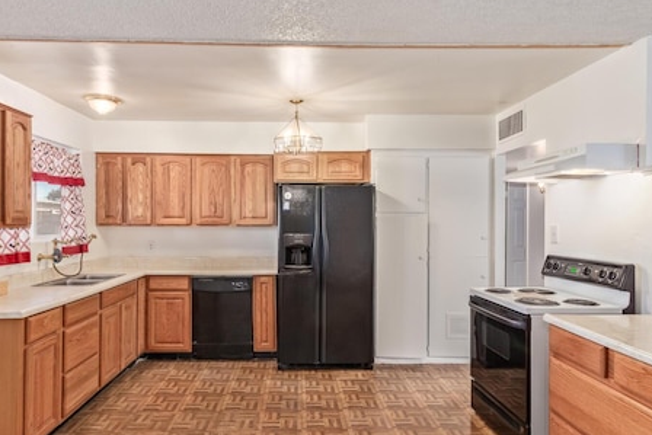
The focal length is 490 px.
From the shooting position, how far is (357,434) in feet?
10.3

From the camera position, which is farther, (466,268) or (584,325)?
(466,268)

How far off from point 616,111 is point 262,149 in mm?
3182

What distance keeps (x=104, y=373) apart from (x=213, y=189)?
2.07 meters

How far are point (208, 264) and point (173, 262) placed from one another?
375 mm

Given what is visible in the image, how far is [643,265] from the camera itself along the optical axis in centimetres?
280

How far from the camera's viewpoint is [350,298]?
15.1ft

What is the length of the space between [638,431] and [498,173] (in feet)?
10.4

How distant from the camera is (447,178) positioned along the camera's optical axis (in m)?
4.84

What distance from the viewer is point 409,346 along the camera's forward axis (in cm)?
477

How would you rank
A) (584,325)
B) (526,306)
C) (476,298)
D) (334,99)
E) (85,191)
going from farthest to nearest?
(85,191)
(334,99)
(476,298)
(526,306)
(584,325)

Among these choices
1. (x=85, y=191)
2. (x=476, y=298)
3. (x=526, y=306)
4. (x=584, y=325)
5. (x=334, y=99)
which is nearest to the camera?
(x=584, y=325)

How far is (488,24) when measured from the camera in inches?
101

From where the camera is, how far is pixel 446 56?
3081 mm

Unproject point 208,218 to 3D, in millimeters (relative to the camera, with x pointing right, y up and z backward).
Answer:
(-1218, -16, -5026)

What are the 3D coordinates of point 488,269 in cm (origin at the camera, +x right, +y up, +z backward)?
(156, -51, -484)

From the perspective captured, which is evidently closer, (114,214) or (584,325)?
(584,325)

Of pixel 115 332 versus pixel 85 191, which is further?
pixel 85 191

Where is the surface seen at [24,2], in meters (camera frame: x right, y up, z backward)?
(-1.40, 0.99, -2.21)

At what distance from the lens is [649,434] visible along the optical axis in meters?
1.87

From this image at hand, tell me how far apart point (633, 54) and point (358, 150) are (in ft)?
8.74

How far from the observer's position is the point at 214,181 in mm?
5035

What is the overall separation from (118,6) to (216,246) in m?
3.30
